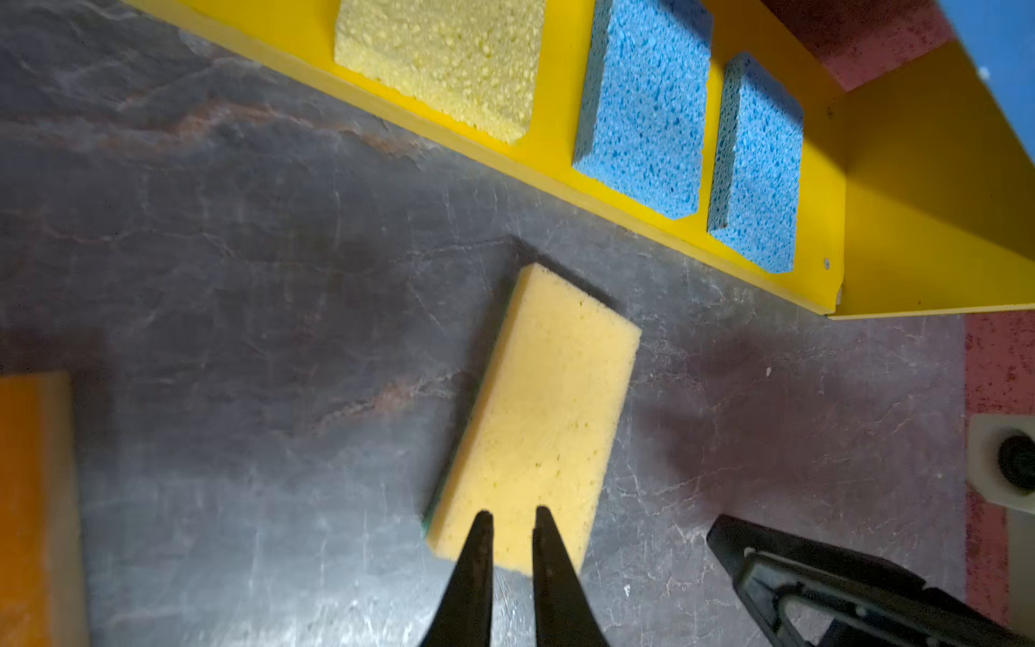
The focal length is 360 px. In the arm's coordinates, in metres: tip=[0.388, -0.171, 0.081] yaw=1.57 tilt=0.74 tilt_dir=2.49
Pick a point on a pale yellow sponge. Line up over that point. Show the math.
Pale yellow sponge: at (533, 450)
Going straight down, the gripper lands at: (447, 470)
Gap right in the picture ≈ 0.036 m
Gap up in the picture ≈ 0.005 m
Picture right, in the arm's axes = (cos(yaw), sin(yaw)) = (cos(1.57), sin(1.57)) = (0.001, 1.000)
Picture up, in the arm's axes = (-sin(yaw), cos(yaw)) = (-1.000, 0.001)
Move = gap right × picture right + gap up × picture up = 0.036 × (0.001, 1.000) + 0.005 × (-1.000, 0.001) = (-0.005, 0.036) m
Target = tip + move = (0.388, -0.171) + (-0.005, 0.036) = (0.383, -0.135) m
Length of the move = √((-0.005)² + 0.036²) = 0.036 m
Already lined up (within 0.02 m)? 0.036 ≥ 0.02, so no
